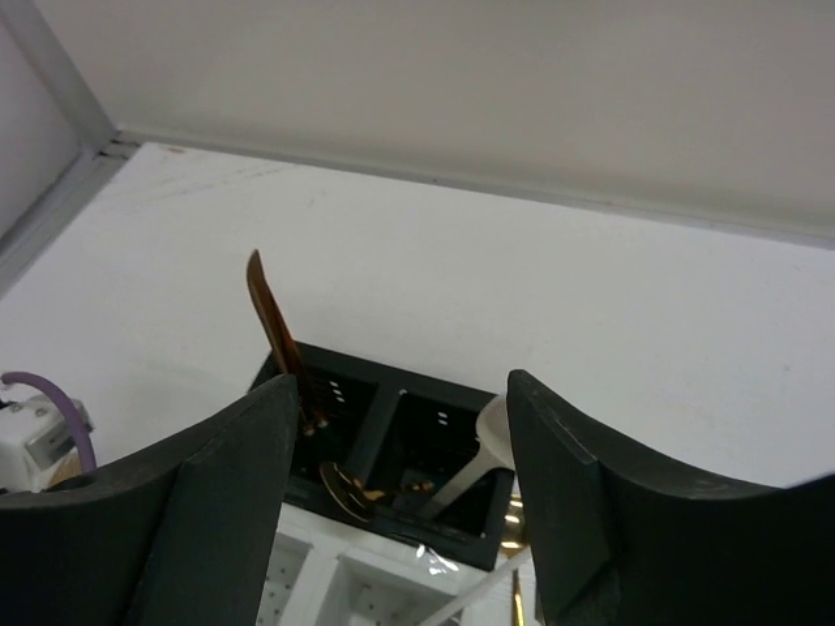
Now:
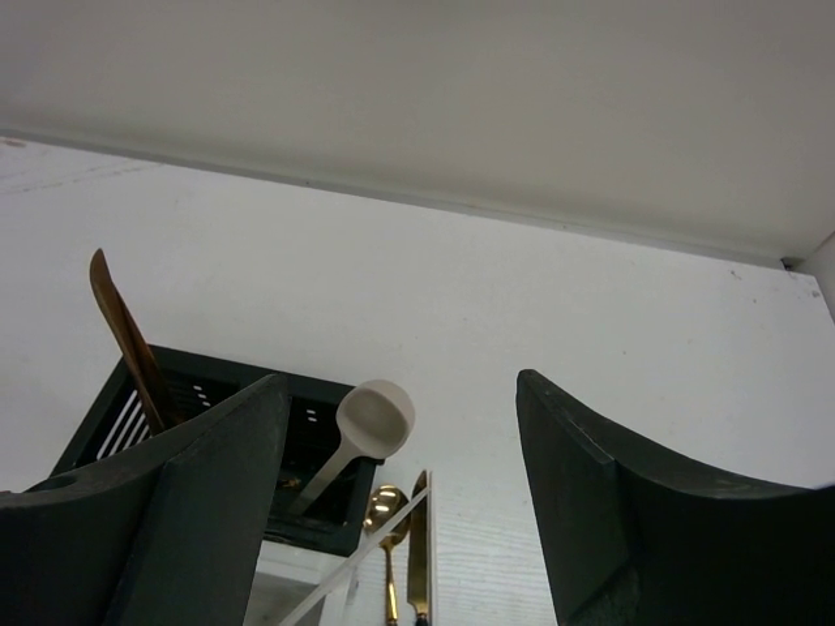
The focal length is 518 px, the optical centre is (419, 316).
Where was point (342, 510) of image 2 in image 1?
[480, 522]
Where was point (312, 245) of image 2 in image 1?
[440, 244]
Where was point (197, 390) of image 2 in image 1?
[333, 386]
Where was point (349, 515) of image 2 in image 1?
[487, 528]
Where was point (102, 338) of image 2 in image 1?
[246, 330]
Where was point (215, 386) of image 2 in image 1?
[351, 384]
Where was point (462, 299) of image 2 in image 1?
[597, 302]
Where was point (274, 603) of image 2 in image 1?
[405, 602]
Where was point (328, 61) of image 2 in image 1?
[463, 57]
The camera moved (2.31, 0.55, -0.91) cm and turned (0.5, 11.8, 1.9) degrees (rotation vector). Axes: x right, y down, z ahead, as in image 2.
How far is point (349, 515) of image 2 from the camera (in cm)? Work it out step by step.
In image 1: (487, 528)
Lens distortion: small
With the camera's turn undone = (487, 528) rotated by (-0.5, -11.8, -1.9) degrees = (387, 531)
Parallax in x = 387 - 349 = 38 px
Pixels from centre = 387 - 419 = -32 px
Depth = (focal length * move right - pixels from centre * move ahead) / parallax = (518 * 2.31 - (-32) * (-0.91)) / 38 = (1196.58 - 29.12) / 38 = 1167.46 / 38 = 30.7 cm
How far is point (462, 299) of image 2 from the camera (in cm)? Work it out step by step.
In image 1: (597, 302)
Lens distortion: small
With the camera's turn undone = (597, 302) rotated by (-0.5, -11.8, -1.9) degrees = (484, 303)
Parallax in x = 484 - 462 = 22 px
Pixels from centre = 484 - 419 = 65 px
Depth = (focal length * move right - pixels from centre * move ahead) / parallax = (518 * 2.31 - 65 * (-0.91)) / 22 = (1196.58 - (-59.15)) / 22 = 1255.73 / 22 = 57.1 cm
